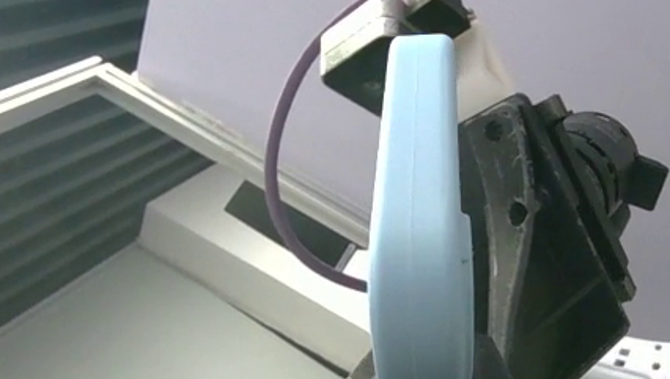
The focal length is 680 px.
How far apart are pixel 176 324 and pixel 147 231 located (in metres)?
0.587

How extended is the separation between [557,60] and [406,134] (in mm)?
656

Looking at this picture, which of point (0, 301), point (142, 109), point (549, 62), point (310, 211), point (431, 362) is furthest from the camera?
point (0, 301)

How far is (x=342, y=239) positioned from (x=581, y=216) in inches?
31.09

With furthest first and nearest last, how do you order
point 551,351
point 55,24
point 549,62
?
point 55,24 > point 549,62 > point 551,351

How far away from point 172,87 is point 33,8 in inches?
76.40

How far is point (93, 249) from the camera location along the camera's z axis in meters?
3.728

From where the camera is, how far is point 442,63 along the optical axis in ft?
0.364

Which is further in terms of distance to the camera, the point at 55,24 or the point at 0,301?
the point at 0,301

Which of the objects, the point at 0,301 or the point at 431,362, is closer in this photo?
the point at 431,362

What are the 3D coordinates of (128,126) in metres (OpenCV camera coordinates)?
(-0.948, -0.284, 3.493)

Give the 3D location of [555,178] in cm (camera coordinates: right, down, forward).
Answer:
(8.3, -0.5, 25.0)

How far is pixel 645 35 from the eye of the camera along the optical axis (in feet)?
2.126

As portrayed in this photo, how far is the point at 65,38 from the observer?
9.438ft

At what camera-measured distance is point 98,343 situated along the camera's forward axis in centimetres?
342.9

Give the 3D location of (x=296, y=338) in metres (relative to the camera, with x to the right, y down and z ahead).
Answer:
(-0.196, 0.792, 3.653)

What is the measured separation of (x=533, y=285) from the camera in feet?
0.793

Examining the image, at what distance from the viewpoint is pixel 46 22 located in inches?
108.65

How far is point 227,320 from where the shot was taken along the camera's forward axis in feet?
12.051

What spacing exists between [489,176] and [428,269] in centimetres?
17.5

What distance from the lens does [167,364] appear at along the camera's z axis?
134.05 inches

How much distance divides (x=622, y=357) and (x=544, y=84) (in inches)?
13.09

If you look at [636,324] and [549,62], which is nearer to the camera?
[549,62]
